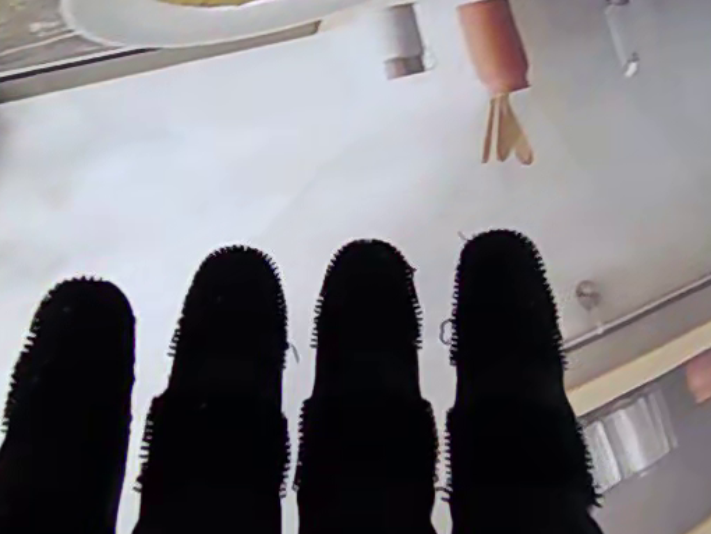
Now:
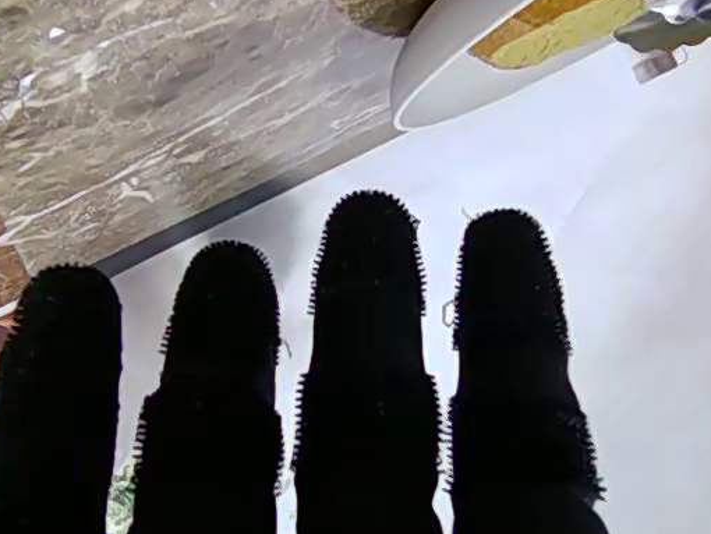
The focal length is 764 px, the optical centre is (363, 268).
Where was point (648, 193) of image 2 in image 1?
[378, 184]
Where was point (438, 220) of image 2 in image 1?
[163, 170]
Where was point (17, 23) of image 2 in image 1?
out of view
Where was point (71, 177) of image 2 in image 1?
out of view
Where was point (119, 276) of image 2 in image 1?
out of view
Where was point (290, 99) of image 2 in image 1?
out of view
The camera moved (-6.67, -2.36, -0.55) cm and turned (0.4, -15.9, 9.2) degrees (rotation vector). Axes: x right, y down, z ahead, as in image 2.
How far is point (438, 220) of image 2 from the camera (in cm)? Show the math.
Match in image 1: (163, 170)
Lens distortion: small
Corrected for the turn = (163, 170) rotated by (-0.4, 15.9, -9.2) degrees = (367, 194)
Parallax in x = 367 - 438 = -71 px
Pixels from centre = 367 - 363 = 4 px
Depth = (focal length × move right - pixels from centre × move ahead) / parallax = (764 × (-6.67) - 4 × (-0.55)) / (-71) = (-5095.88 - (-2.2)) / (-71) = -5093.68 / (-71) = 71.7 cm
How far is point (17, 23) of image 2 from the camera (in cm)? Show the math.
Match in image 1: out of view, so can't triangulate
Estimated depth ≈ 19.9 cm
